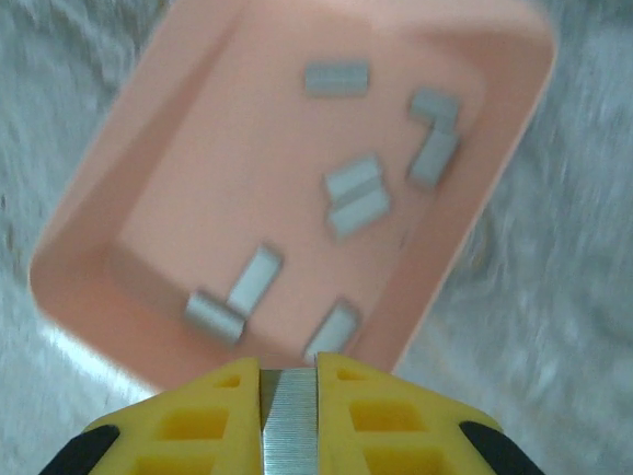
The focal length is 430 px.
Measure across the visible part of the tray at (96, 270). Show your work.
True size ~ 13.1 cm
Edge pixels: (130, 80), (455, 256)
Apparent size = sqrt((455 - 130)**2 + (256 - 80)**2) = 370 px
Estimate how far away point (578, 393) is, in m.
0.177
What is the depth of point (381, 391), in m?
0.073
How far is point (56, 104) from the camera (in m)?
0.203
